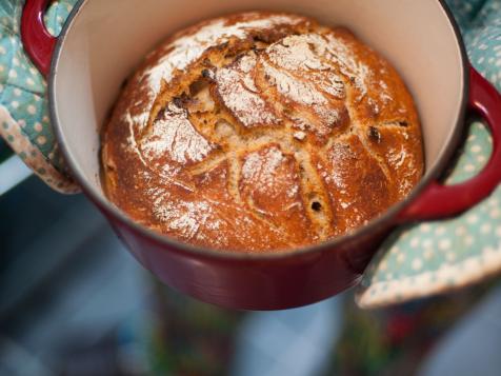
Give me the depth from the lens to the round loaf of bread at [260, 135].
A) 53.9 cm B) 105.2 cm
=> A
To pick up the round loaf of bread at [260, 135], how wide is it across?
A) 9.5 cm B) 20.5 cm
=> B
